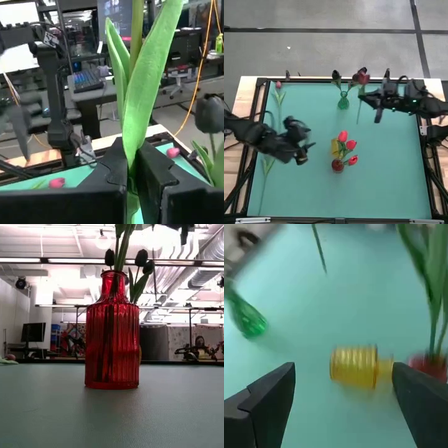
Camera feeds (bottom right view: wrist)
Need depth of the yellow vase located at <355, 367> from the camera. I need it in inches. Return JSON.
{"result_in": 11.6}

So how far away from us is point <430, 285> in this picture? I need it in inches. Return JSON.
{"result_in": 6.8}

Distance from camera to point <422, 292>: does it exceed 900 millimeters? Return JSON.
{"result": false}

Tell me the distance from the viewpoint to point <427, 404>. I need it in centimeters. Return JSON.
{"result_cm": 7.8}

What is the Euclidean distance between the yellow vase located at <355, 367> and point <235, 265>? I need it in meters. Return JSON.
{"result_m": 0.478}

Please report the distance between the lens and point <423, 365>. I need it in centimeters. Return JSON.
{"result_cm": 26.8}

